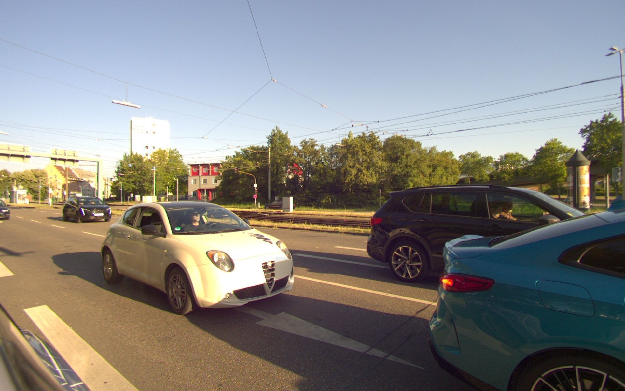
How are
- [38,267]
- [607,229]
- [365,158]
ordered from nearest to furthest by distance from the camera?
[607,229], [38,267], [365,158]

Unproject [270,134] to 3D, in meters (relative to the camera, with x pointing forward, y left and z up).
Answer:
(63.12, 7.22, 11.30)

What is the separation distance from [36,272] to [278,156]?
58.0 metres

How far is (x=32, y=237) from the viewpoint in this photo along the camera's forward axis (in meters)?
13.3

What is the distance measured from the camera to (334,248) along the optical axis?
9.70m

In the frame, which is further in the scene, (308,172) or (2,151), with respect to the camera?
(308,172)

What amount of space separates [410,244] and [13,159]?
41.6 meters

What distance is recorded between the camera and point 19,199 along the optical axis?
62.8 meters

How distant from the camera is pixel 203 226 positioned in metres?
6.13

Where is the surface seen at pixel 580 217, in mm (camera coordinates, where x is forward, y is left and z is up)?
(2700, -2270, -188)

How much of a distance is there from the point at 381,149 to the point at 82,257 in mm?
44516

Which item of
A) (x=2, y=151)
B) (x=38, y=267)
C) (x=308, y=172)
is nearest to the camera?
(x=38, y=267)

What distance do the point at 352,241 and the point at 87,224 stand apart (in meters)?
17.5

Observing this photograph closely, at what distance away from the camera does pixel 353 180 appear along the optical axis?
46.3 metres

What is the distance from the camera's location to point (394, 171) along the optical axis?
46006 millimetres

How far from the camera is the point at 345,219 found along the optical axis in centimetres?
2502

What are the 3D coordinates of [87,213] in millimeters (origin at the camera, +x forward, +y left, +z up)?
(20628, 14013, -1205)

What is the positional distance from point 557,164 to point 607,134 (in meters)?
12.7

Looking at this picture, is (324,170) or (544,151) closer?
(324,170)

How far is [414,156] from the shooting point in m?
47.6

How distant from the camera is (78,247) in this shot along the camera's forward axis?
10.2 meters

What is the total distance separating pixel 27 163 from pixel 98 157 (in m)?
7.75

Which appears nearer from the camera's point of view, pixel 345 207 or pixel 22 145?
pixel 22 145
